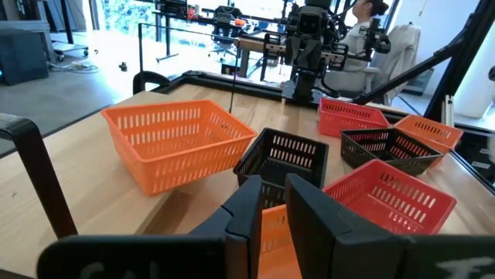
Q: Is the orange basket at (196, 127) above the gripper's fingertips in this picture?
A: Yes
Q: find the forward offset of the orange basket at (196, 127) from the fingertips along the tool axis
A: Approximately 32.9 cm
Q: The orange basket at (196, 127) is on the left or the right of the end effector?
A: Left
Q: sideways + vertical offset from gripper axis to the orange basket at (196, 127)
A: Left 10.5 cm and down 7.2 cm
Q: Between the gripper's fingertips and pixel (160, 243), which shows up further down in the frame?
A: Pixel (160, 243)
